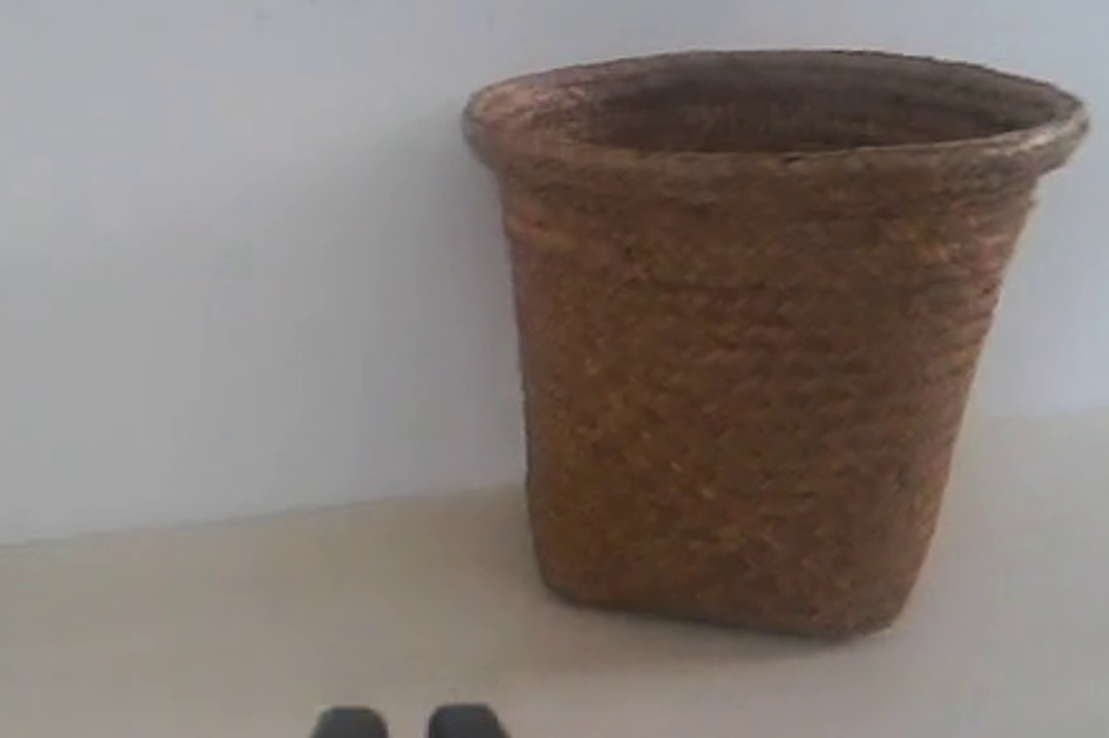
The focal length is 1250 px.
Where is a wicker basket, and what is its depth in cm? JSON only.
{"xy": [770, 336], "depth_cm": 47.3}
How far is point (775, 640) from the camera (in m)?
0.552
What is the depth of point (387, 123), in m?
0.593
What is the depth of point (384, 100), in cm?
58.7
